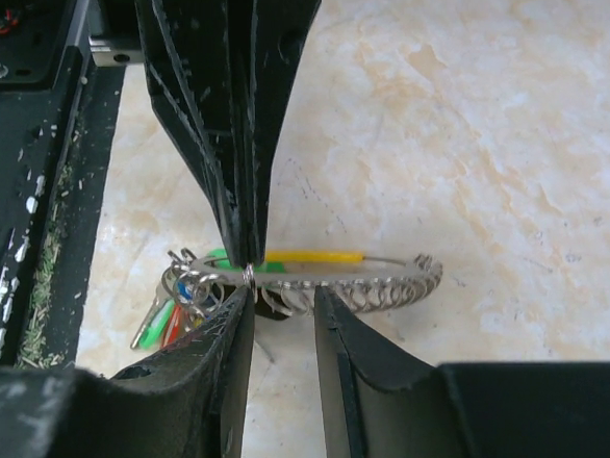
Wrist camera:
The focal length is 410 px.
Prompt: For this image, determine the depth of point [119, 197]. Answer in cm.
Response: Approximately 27.0 cm

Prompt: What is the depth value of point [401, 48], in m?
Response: Approximately 0.345 m

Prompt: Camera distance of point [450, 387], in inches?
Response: Approximately 1.4 in

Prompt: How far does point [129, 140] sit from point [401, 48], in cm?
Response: Approximately 23.1 cm

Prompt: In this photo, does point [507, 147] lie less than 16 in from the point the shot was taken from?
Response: Yes

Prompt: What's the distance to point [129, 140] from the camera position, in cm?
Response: Approximately 29.1 cm

